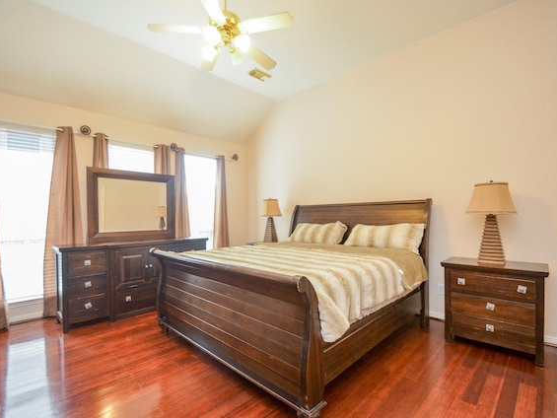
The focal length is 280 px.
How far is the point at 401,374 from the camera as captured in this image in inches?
82.4

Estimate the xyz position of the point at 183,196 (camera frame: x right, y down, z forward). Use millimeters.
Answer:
(-1519, -199, 4516)

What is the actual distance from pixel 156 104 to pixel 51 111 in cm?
122

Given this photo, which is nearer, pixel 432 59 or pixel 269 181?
pixel 432 59

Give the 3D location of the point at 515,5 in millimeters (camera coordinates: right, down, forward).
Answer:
(2284, -1966, 2698)

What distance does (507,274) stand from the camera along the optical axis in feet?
7.64

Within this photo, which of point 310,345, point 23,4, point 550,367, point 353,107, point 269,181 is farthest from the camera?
point 269,181

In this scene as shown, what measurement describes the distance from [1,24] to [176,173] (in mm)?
2383

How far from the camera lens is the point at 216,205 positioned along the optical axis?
201 inches

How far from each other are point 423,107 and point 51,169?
451 centimetres

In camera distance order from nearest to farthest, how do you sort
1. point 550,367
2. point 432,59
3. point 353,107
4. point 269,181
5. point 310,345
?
point 310,345, point 550,367, point 432,59, point 353,107, point 269,181

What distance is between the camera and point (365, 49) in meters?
3.48

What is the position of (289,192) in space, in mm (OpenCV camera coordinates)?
(188, -283, 4851)

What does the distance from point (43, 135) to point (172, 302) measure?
101 inches

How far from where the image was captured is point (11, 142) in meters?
3.18

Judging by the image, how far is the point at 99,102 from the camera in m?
3.65

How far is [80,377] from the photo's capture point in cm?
211

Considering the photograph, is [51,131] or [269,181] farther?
[269,181]

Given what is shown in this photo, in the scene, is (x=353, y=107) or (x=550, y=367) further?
(x=353, y=107)

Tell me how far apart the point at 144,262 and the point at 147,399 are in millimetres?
1961

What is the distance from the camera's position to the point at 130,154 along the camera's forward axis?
409cm

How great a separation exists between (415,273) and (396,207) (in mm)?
957

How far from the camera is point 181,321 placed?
2638mm
